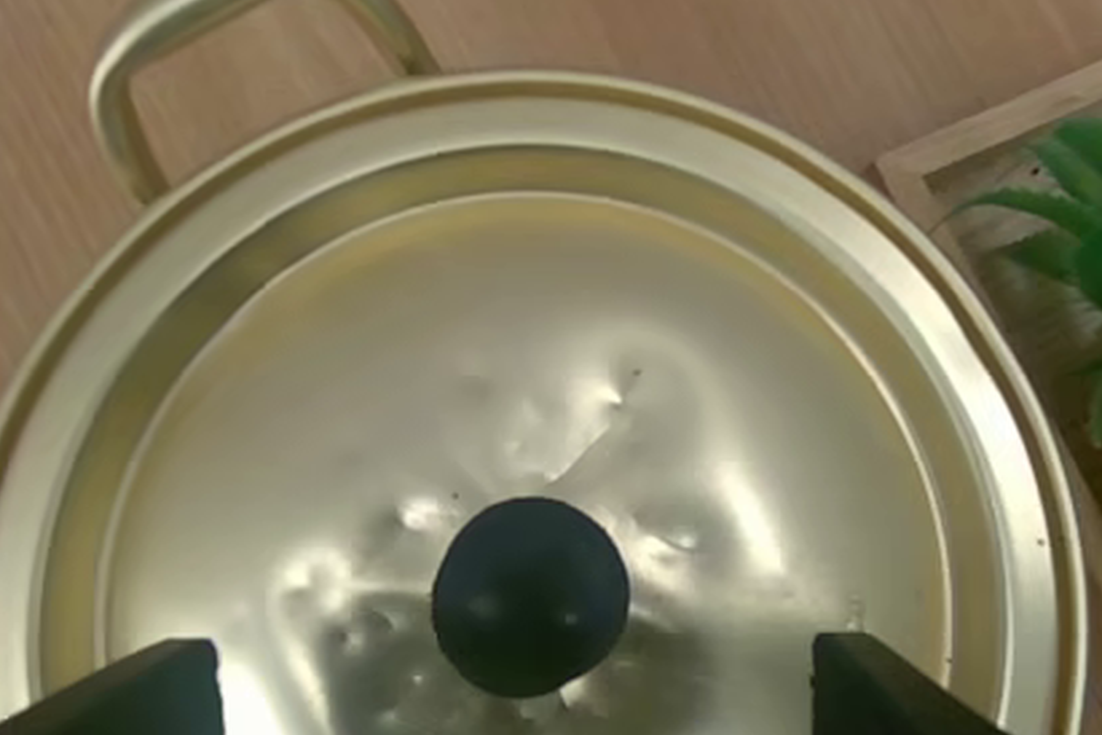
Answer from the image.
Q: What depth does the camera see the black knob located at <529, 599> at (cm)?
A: Roughly 14.3 centimeters from the viewpoint.
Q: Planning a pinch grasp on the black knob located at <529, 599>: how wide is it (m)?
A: Something like 0.028 meters.
